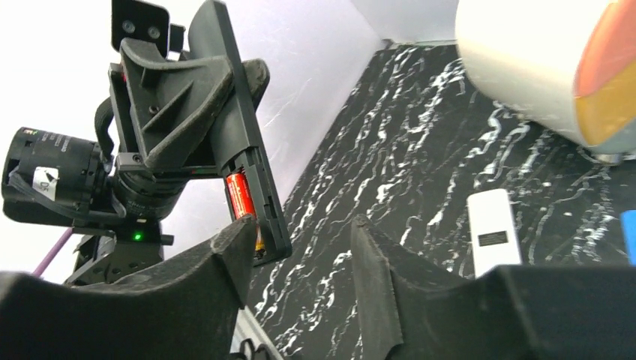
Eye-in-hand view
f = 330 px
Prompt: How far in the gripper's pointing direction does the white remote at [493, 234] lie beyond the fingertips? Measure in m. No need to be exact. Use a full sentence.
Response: Moving straight along its axis, the tool tip reaches the level of the white remote at [493, 234] after 0.14 metres.

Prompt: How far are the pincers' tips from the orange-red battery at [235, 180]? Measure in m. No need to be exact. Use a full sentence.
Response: The orange-red battery at [235, 180] sits 0.04 metres from the gripper's fingertips.

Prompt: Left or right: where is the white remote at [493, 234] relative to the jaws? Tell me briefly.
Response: The white remote at [493, 234] lies to the gripper's right.

